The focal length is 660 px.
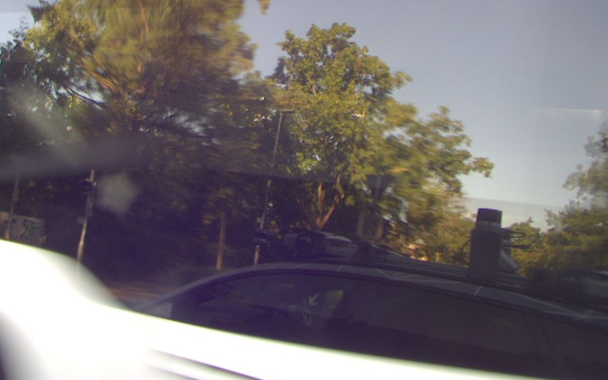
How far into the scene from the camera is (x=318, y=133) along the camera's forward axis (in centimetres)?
165

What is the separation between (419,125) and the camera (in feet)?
4.91

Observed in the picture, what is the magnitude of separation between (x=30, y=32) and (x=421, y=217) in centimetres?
409

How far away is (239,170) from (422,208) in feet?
1.63

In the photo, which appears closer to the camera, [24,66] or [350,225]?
[350,225]

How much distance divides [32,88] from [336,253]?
4.42 meters

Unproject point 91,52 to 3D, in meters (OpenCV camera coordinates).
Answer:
(-0.65, -0.41, 1.95)

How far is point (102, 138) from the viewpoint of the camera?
2159 millimetres

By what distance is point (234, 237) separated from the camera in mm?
1664

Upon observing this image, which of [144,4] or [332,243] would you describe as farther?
[144,4]

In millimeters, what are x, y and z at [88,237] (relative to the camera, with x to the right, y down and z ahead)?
(-1636, 350, 4796)

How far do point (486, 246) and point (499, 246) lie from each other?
11 centimetres

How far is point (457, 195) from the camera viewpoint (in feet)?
5.22

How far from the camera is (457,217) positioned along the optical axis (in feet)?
4.96

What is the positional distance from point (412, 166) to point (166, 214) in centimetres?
61

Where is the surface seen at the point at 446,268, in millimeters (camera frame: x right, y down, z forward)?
(301, 165, 1501)

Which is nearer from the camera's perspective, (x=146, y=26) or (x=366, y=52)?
(x=366, y=52)

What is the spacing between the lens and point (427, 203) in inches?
57.4

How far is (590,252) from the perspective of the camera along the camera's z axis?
1424 mm

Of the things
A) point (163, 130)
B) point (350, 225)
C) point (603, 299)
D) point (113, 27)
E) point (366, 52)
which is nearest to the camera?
point (603, 299)

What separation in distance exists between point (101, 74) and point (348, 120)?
367 centimetres

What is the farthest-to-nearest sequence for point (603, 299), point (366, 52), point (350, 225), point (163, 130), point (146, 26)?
point (146, 26)
point (163, 130)
point (366, 52)
point (350, 225)
point (603, 299)

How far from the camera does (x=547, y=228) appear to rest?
144 cm
